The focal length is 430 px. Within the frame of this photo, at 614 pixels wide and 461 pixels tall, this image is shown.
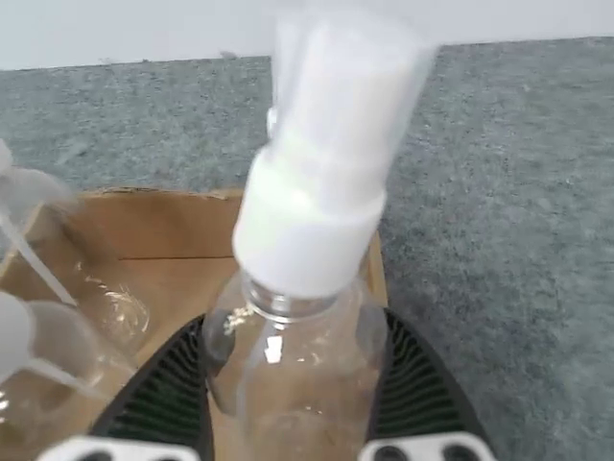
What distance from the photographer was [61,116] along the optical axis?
12.99 inches

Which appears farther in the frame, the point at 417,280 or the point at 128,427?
the point at 417,280

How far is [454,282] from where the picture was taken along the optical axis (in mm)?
220

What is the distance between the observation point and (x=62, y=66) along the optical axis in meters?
0.357

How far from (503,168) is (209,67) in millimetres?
240

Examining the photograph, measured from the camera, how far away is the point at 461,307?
0.212 meters

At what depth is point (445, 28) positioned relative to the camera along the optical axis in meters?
0.357

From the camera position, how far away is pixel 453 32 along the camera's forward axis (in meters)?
0.361

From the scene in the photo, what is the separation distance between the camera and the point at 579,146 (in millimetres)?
278

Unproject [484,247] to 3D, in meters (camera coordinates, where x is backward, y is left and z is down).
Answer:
(-0.230, -0.090, 0.009)

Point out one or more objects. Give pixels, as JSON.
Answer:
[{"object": "clear spray bottle", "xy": [298, 299]}]

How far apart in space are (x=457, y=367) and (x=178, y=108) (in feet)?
0.877

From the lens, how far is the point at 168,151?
304 mm

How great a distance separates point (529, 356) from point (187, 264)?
178mm

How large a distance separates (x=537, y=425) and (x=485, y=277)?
0.232ft

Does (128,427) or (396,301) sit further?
(396,301)

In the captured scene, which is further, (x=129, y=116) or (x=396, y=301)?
(x=129, y=116)

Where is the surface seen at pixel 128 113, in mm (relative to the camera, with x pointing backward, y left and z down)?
(-331, 143, -89)
